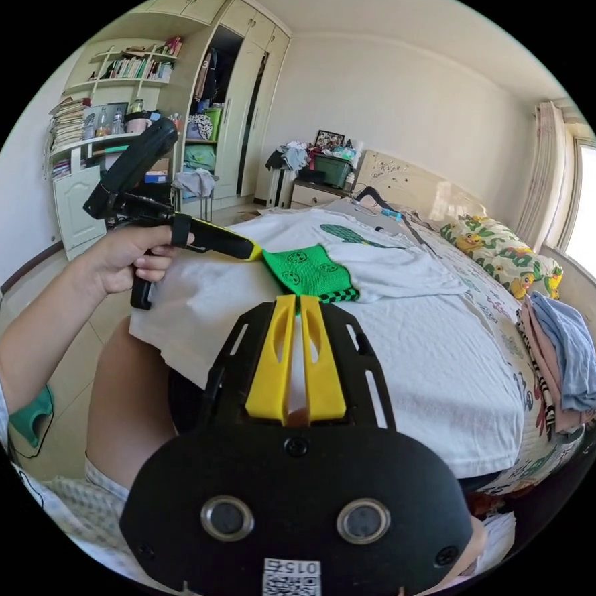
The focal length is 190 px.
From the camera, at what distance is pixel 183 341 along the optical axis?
0.166 metres

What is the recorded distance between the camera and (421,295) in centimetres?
32.4

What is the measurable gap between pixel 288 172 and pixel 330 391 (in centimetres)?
249.5

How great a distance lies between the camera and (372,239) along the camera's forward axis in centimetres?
56.0

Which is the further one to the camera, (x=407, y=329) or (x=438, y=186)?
(x=438, y=186)

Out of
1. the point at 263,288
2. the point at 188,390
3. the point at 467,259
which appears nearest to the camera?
the point at 188,390

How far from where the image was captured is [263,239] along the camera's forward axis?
0.366 metres

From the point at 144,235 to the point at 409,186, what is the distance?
2769 millimetres

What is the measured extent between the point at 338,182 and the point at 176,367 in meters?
2.481

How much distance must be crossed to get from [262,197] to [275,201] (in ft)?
2.674

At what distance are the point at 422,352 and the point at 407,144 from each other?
287.6cm

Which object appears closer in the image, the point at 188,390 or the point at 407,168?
the point at 188,390

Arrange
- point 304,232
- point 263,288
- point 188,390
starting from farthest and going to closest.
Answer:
point 304,232 > point 263,288 > point 188,390

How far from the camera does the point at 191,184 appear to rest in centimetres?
122.6

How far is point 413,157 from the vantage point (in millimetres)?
1786

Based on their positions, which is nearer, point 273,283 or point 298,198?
point 273,283

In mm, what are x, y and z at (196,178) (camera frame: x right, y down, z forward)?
(-830, -977, 1241)

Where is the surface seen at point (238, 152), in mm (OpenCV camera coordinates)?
(-839, -2037, 2118)

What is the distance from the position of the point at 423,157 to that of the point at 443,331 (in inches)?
109.16

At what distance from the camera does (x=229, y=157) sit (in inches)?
80.65

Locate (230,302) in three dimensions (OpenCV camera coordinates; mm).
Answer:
(-73, 5, 195)

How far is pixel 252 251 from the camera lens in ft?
0.828

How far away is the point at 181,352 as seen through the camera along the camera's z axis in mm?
162
